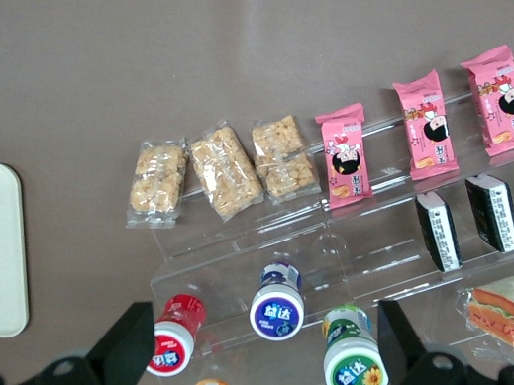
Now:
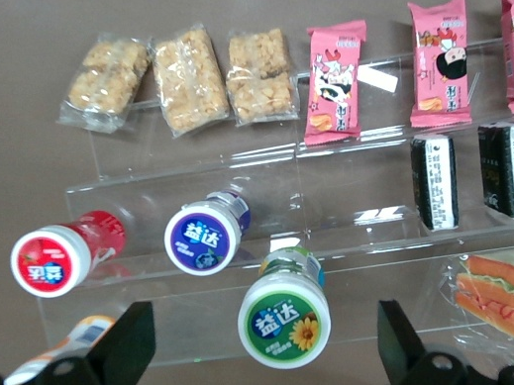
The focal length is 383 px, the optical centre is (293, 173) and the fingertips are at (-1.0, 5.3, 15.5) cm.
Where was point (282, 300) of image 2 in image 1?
[353, 360]
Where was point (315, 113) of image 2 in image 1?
[335, 186]
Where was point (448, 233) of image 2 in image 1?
[455, 272]
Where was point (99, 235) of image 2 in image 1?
[190, 317]
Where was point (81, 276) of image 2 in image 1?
[190, 355]
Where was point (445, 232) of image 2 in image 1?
[453, 272]
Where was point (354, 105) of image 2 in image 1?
[364, 174]
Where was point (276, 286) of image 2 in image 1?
[348, 351]
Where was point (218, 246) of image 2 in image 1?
[291, 318]
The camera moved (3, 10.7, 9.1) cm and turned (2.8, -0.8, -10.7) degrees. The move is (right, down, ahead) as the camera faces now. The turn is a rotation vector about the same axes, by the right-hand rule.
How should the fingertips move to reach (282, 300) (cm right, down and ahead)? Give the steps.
In image 1: (353, 360)
Lens distortion: small
With the camera's turn undone = (353, 360) rotated by (-2.8, 0.8, 10.7) degrees = (322, 393)
Disparity in y = 393 − 300 = 93 px
Pixels from centre = 393 − 173 = 220 px
Depth = (focal length × move down − pixels from centre × move ahead) / disparity = (383 × 10.7 − 220 × 9.1) / 93 = (4098.1 − 2002) / 93 = 2096.1 / 93 = 22.5 cm
Right of the camera = (x − centre x) × depth / focal length = (282 − 293) × 22.5 / 383 = -0.6 cm
Down from the camera = (y − centre y) × depth / focal length = (300 − 173) × 22.5 / 383 = 7.5 cm
From the fingertips = (right, down, depth) − fingertips = (-0.6, 7.5, 22.5) − (-1.0, 5.3, 15.5) = (0.4, 2.2, 7.0) cm
Is that point where the fingertips would close? no
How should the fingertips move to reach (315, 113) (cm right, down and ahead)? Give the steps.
In image 1: (335, 186)
Lens distortion: small
With the camera's turn undone = (335, 186) rotated by (-2.8, 0.8, 10.7) degrees = (336, 213)
Disparity in y = 213 − 113 = 100 px
Pixels from centre = 213 − 173 = 40 px
Depth = (focal length × move down − pixels from centre × move ahead) / disparity = (383 × 10.7 − 40 × 9.1) / 100 = (4098.1 − 364) / 100 = 3734.1 / 100 = 37.3 cm
Right of the camera = (x − centre x) × depth / focal length = (315 − 293) × 37.3 / 383 = 2.1 cm
Down from the camera = (y − centre y) × depth / focal length = (113 − 173) × 37.3 / 383 = -5.8 cm
From the fingertips = (right, down, depth) − fingertips = (2.1, -5.8, 37.3) − (-1.0, 5.3, 15.5) = (3.1, -11.1, 21.8) cm
Is that point where the fingertips would close? no
